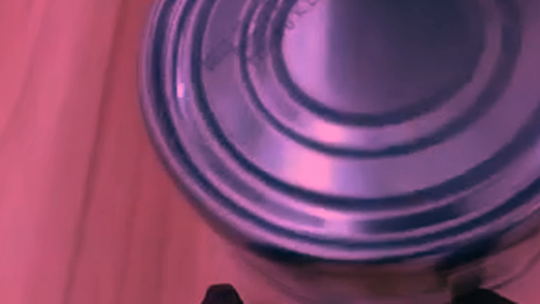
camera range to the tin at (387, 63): 9 cm.
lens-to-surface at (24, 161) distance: 15 cm.
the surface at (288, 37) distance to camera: 10 cm.
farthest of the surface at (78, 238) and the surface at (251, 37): The surface at (78, 238).
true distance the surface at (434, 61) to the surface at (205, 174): 4 cm.
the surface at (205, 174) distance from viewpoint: 9 cm.
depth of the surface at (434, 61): 9 cm.
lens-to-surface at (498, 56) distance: 9 cm.
